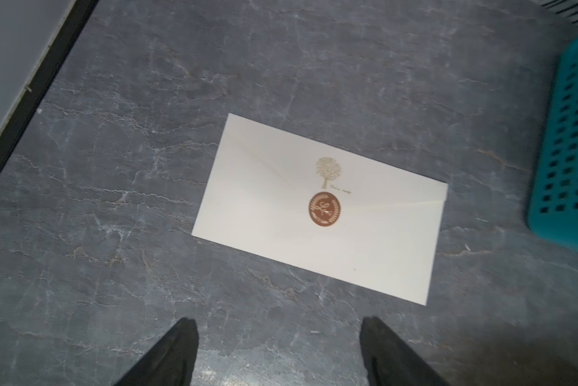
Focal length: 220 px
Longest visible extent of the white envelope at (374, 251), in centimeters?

21.9 centimeters

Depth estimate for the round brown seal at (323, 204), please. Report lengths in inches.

8.2 inches

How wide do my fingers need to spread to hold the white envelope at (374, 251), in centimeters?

11.0 centimeters

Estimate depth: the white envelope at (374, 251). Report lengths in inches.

8.2 inches

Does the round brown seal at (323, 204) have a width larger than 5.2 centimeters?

no

